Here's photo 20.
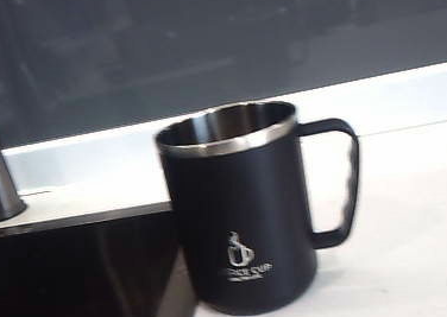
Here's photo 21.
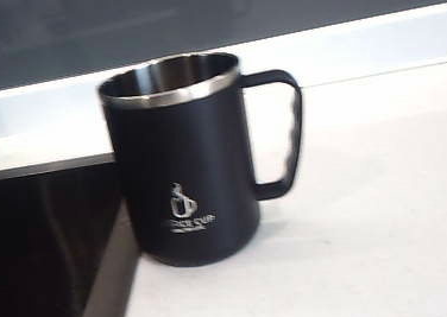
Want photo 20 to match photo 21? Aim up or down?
down
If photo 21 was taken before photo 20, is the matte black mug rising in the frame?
no
